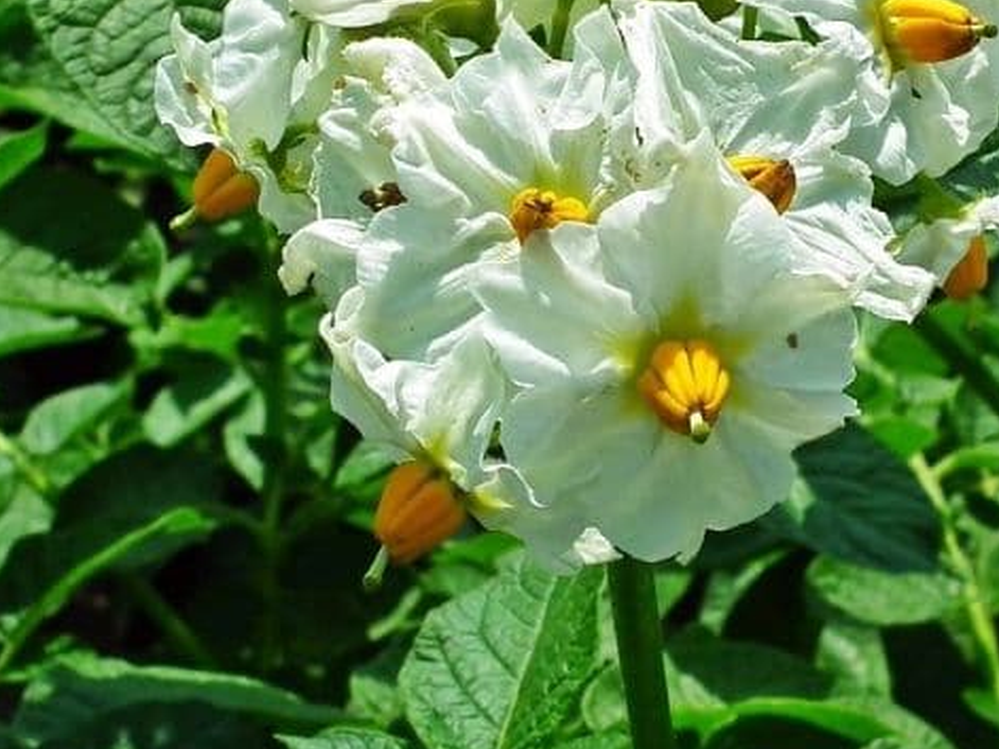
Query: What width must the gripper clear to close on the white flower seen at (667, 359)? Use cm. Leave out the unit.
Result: 2.8
